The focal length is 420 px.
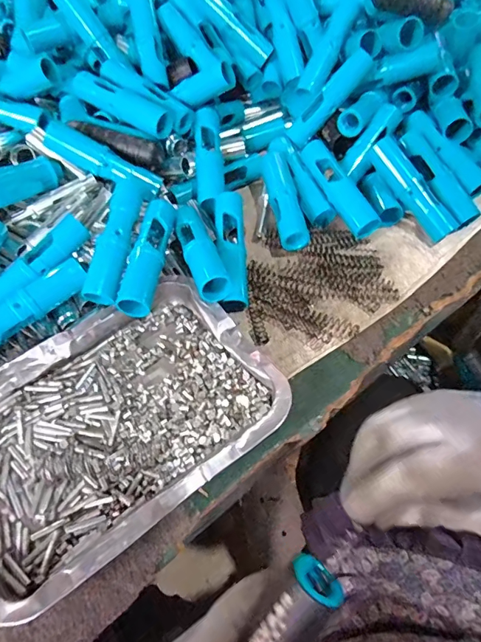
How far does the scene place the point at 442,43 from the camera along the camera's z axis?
0.509 m

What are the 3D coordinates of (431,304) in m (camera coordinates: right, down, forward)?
(0.187, -0.016, 0.411)

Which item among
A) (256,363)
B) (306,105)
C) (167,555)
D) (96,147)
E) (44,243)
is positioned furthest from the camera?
(306,105)

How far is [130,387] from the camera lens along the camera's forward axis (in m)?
0.368

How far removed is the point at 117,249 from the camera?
39.2 centimetres

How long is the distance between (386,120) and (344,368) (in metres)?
0.297

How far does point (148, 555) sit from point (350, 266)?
0.311 metres

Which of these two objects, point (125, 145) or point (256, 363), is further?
point (125, 145)

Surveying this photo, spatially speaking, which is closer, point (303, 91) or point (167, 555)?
point (167, 555)

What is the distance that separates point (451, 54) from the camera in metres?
0.509

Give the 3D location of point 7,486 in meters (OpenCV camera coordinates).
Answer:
(-0.178, 0.127, 0.322)

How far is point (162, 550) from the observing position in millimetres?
304

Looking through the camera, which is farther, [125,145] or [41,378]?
[125,145]

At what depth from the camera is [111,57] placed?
0.506 m

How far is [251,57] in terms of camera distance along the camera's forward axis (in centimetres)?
54.1

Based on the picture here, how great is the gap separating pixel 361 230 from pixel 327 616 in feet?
1.105

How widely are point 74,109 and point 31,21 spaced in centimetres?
20.6

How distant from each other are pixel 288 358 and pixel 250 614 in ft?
0.658

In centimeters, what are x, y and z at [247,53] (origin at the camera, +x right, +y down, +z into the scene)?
(0.9, -34.2, 53.8)

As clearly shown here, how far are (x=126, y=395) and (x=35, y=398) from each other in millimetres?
78

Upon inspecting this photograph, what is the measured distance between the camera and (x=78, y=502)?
0.314 m

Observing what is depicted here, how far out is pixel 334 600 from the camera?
0.724ft

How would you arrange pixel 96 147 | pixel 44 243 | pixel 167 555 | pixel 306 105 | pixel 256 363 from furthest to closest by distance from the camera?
pixel 306 105
pixel 96 147
pixel 44 243
pixel 256 363
pixel 167 555
